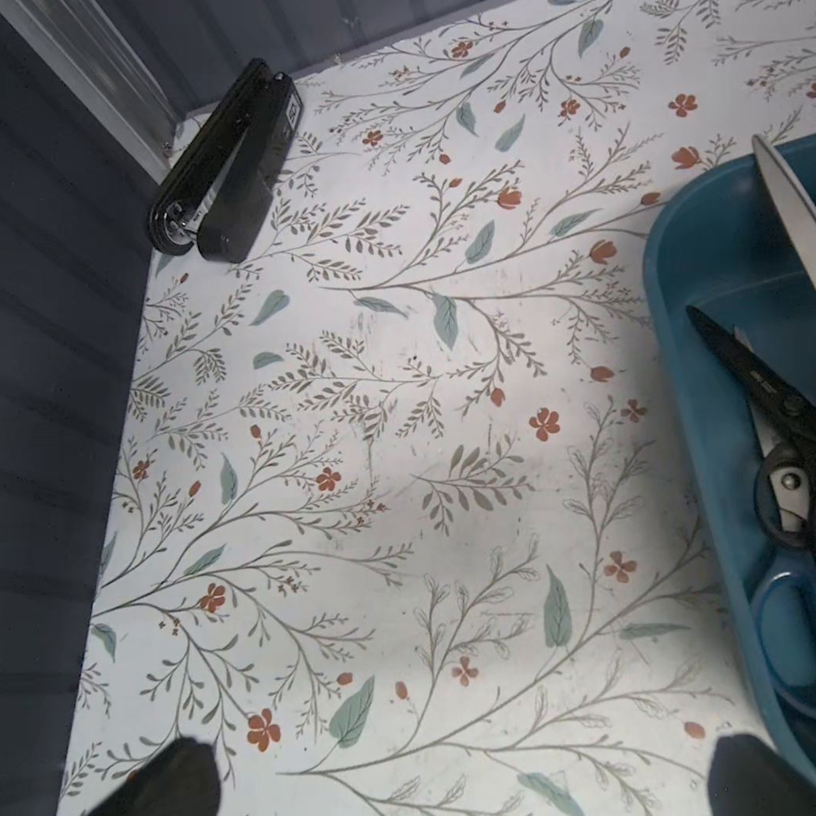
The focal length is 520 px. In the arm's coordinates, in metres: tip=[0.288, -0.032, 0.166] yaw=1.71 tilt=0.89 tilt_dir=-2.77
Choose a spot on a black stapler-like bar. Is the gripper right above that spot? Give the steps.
Black stapler-like bar: at (210, 204)
Spot straight below the gripper: (552, 720)
Offset right in the image ≈ -0.223 m
Offset up in the image ≈ 0.324 m
Image right, in the arm's axes = (cos(yaw), sin(yaw)) = (cos(1.71), sin(1.71)) = (-0.139, 0.990)
Image up, in the arm's axes = (-sin(yaw), cos(yaw)) = (-0.990, -0.139)
Move = offset right × image right + offset up × image up = -0.223 × (-0.139, 0.990) + 0.324 × (-0.990, -0.139) = (-0.290, -0.266) m
Goal = tip + move = (0.288, -0.032) + (-0.290, -0.266) = (-0.002, -0.298) m
Distance to move = √((-0.290)² + (-0.266)²) = 0.394 m
Lined up (within 0.02 m)? 0.394 ≥ 0.02, so no
